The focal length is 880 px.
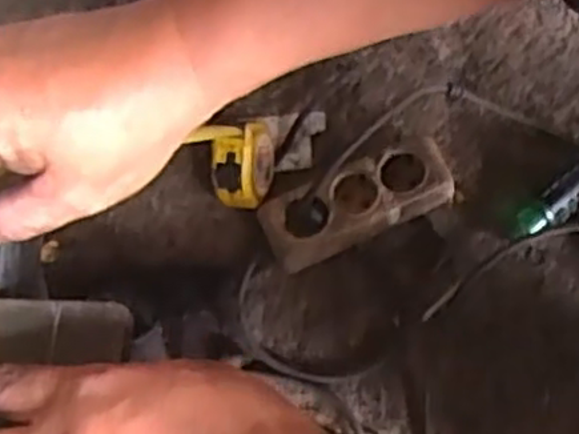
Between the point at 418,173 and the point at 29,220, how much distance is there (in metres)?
0.427

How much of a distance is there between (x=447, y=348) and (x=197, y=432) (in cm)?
45.0

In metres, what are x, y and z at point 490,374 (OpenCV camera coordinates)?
(0.166, 0.131, 0.719)

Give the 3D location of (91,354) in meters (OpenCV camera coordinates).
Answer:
(-0.085, 0.059, 0.385)

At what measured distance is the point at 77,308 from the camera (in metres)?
0.393

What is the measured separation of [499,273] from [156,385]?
18.34 inches

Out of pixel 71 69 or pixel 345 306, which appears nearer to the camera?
pixel 71 69

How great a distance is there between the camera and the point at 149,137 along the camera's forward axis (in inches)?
13.95

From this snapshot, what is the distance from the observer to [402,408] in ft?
2.364

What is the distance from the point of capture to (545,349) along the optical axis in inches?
28.29

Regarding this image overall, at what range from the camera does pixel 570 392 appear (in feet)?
2.301

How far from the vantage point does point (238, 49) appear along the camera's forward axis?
1.141 ft

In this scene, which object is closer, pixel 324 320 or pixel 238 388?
pixel 238 388

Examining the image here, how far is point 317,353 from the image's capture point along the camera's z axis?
73.5cm

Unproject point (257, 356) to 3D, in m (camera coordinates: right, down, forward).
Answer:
(-0.026, 0.116, 0.738)

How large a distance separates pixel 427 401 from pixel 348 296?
0.109 meters

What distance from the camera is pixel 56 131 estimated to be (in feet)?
1.108

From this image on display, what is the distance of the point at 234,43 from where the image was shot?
346 mm

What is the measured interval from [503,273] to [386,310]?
0.104 metres

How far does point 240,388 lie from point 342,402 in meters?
0.411

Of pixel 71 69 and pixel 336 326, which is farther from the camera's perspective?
pixel 336 326
